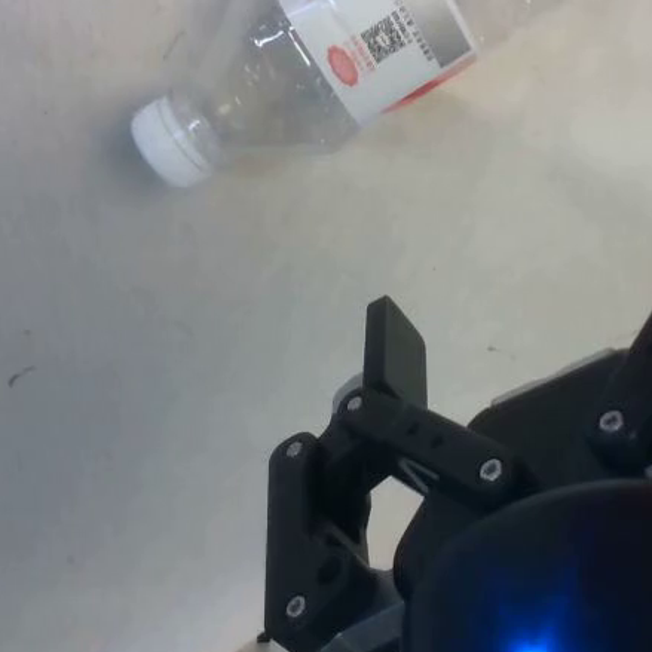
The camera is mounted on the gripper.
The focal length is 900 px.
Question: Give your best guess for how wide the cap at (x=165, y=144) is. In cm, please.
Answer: 1.9 centimetres

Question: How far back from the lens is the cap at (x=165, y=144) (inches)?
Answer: 12.6 inches

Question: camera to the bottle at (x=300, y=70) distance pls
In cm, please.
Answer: 29.9 centimetres

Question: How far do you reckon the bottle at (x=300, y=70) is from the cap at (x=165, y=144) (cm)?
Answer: 5.8 centimetres

